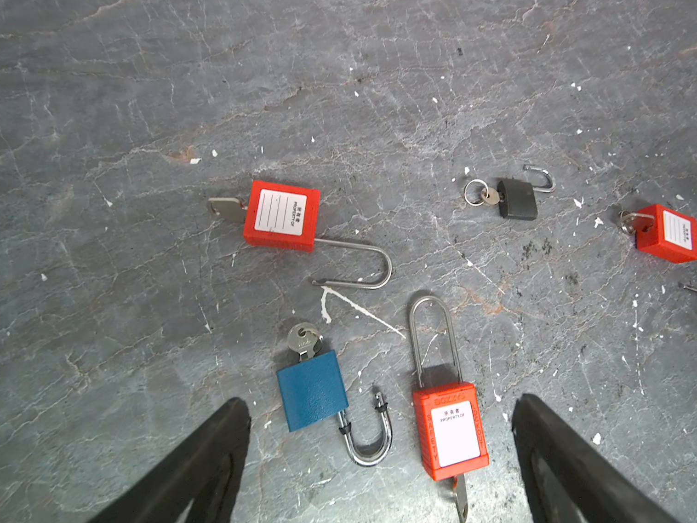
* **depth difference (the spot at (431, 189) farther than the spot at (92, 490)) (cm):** 5.6
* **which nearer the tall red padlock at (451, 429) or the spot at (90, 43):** tall red padlock at (451, 429)
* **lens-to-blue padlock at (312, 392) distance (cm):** 19.9
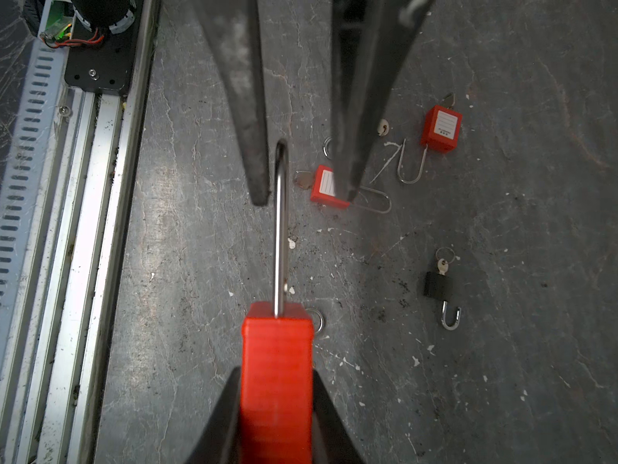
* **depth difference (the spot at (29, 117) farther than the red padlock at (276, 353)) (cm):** 19.0
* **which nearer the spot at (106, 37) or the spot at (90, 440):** spot at (90, 440)
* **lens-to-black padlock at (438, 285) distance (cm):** 34.0
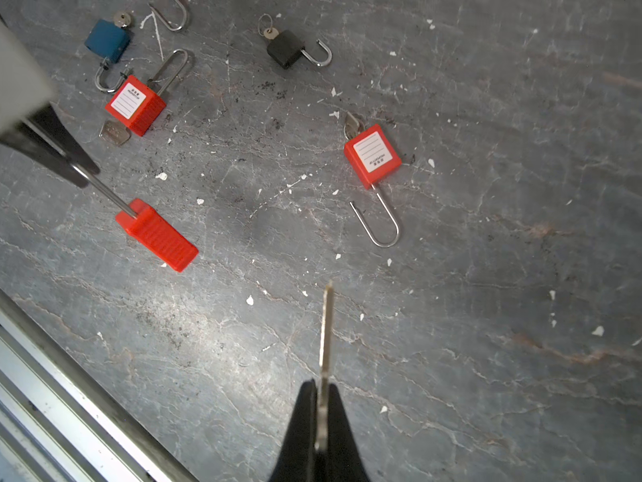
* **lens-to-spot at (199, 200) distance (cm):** 28.7
